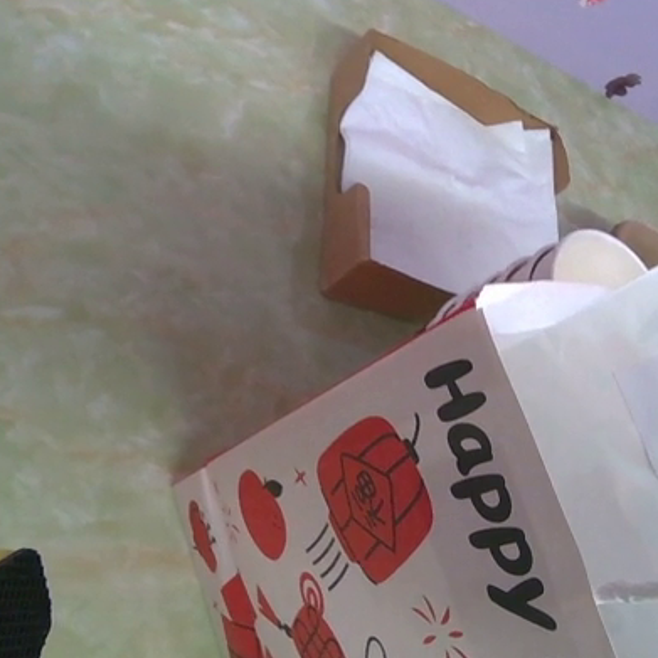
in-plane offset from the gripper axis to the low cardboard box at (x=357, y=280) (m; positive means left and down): [+0.006, +0.110]
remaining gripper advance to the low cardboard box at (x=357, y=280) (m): 0.337
